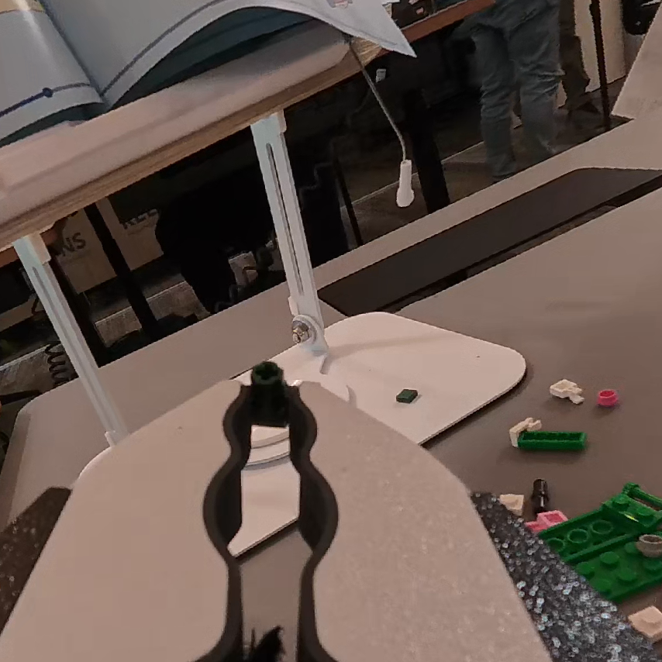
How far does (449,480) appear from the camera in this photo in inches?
3.86

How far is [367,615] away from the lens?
2.82 inches

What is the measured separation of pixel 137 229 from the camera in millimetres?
2981

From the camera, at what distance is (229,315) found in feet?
1.831

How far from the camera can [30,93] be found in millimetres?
213

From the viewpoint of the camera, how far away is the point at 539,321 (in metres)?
0.359

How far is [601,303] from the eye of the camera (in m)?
0.353
